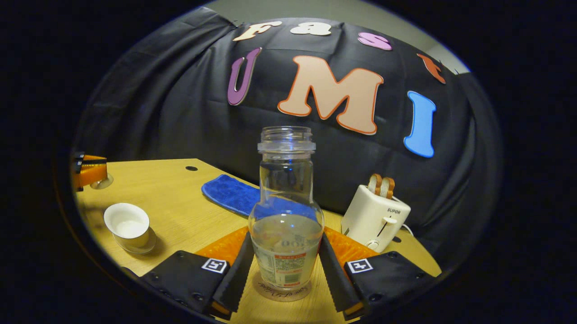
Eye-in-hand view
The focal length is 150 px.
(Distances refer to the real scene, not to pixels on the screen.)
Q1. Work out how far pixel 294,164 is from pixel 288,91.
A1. Roughly 51.9 centimetres.

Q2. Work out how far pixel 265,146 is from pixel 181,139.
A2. Roughly 91.1 centimetres.

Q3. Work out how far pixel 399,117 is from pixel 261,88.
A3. Roughly 56.2 centimetres.

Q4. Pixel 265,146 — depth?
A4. The depth is 9.1 centimetres.

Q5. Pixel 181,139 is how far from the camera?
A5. It's 70.8 centimetres away.

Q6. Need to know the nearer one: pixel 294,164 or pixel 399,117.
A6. Pixel 294,164, it seems.

